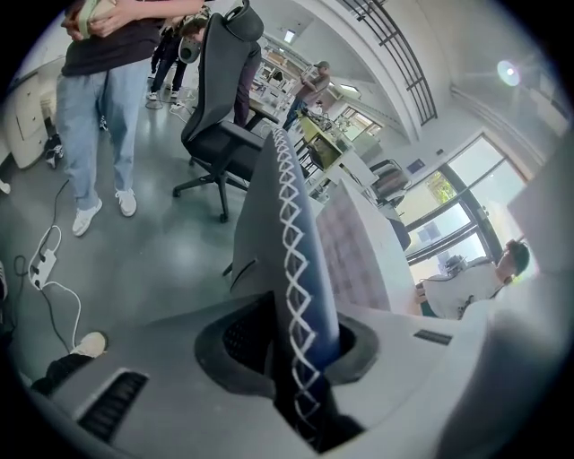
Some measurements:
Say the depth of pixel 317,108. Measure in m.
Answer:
3.379 m
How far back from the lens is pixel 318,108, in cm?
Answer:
340.5 cm
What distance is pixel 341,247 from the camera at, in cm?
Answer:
43.2 cm
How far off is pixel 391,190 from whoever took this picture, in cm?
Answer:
280.1 cm
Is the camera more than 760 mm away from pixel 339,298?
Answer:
nope
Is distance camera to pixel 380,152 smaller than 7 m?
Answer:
yep
